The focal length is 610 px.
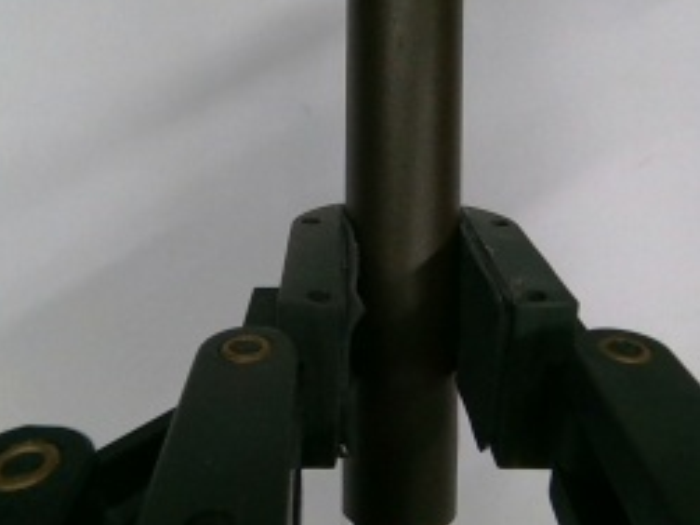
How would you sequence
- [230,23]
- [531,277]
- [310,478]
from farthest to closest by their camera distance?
1. [230,23]
2. [310,478]
3. [531,277]

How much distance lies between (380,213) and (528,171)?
124 millimetres

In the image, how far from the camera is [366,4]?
84 millimetres

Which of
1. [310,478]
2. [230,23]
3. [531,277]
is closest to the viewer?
[531,277]

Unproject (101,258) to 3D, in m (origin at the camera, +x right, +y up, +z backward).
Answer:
(-0.072, 0.001, -0.176)

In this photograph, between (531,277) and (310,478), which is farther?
(310,478)

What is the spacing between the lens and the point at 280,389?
6.2 cm

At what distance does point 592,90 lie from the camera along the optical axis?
0.663 ft

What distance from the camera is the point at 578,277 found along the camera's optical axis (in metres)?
0.190

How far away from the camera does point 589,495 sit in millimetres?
64

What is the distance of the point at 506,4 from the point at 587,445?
0.178 metres

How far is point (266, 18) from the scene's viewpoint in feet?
0.640

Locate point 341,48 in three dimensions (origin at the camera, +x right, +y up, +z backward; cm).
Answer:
(-0.3, 6.9, -19.6)

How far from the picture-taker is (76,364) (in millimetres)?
170

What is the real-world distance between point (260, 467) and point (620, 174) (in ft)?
0.593

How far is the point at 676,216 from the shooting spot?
0.647 ft

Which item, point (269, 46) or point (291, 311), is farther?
point (269, 46)

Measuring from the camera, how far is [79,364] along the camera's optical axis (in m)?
0.170

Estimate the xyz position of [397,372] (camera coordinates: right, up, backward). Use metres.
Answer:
(0.007, -0.016, -0.086)

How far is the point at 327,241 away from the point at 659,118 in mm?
166

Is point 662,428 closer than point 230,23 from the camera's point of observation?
Yes

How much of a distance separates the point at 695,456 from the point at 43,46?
0.200m

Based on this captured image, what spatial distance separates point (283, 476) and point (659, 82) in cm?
20.6
